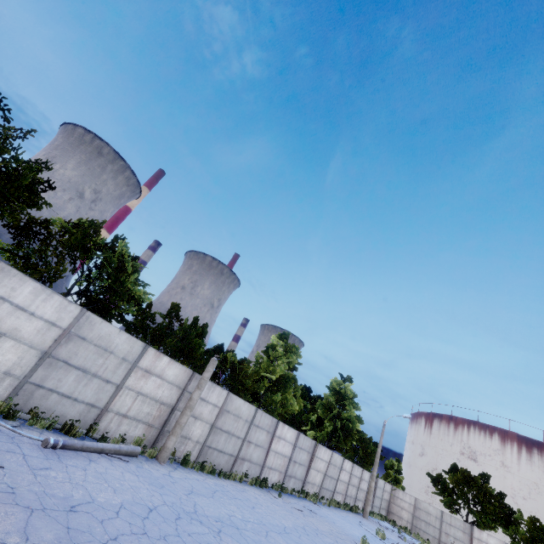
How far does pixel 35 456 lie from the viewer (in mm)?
6988

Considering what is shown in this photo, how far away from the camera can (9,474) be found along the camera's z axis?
18.9 feet

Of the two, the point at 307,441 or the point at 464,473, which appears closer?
the point at 307,441

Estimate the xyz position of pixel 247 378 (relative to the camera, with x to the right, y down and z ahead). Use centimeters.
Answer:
(-173, 762, 1944)

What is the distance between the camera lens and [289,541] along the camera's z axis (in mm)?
10094

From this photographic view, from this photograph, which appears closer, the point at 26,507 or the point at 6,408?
the point at 26,507

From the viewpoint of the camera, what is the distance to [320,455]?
2248cm

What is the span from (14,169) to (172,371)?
11639mm

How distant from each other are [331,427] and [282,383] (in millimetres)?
13102

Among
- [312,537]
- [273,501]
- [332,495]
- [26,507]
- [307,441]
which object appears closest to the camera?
[26,507]

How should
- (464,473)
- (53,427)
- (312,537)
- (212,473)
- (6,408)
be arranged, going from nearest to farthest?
(6,408), (53,427), (312,537), (212,473), (464,473)

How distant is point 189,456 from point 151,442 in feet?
6.69

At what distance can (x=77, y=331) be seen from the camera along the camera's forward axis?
33.6ft

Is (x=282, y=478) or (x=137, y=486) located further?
(x=282, y=478)

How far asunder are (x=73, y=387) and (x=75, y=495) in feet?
16.2

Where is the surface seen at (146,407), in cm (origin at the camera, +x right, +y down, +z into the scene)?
(-559, 605, 1213)

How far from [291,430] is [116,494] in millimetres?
15228

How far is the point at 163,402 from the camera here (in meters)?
12.7

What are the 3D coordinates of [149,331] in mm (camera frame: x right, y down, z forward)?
(-7846, 3774, 17375)

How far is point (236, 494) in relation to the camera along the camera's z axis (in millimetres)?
12602

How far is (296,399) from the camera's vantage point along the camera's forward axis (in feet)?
69.8

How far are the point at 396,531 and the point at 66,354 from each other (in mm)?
34934

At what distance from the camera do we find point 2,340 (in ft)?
28.6
